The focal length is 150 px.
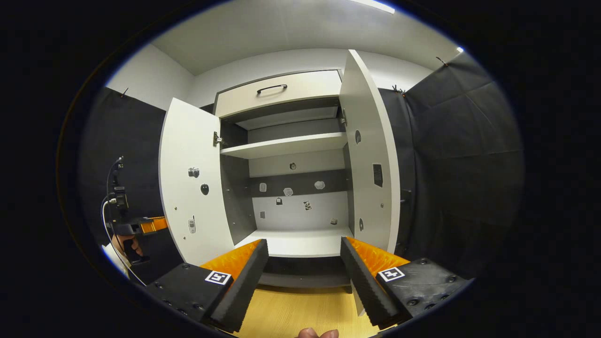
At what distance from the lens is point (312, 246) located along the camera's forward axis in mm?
378

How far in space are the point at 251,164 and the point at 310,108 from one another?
0.32 m

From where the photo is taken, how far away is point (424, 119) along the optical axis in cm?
54.6

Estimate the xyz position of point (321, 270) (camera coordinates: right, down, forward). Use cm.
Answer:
(6.3, 34.4, 37.3)

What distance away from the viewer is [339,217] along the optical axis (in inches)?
19.78

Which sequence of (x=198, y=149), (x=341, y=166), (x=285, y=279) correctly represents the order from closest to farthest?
1. (x=198, y=149)
2. (x=285, y=279)
3. (x=341, y=166)

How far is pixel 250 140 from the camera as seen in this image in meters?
0.54

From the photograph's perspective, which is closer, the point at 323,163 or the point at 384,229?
the point at 384,229

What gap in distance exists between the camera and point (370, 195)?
0.602 feet

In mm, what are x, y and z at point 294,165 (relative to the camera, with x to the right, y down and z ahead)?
(-24, -27, 528)

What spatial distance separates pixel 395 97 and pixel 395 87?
115 millimetres

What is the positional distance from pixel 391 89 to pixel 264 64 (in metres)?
0.91

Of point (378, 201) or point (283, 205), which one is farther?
point (283, 205)

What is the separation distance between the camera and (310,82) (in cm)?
31.0

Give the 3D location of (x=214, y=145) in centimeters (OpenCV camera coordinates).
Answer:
(-22.0, -7.9, 33.2)

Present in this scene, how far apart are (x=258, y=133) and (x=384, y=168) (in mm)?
504

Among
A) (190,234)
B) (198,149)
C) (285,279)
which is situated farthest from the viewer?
(285,279)

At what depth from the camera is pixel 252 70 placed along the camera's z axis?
32.43 inches

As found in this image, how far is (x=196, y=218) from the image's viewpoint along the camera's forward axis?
9.51 inches

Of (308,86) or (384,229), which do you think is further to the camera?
(308,86)

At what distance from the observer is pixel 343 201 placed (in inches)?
19.79

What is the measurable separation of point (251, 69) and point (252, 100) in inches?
34.52

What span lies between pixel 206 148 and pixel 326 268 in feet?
1.68
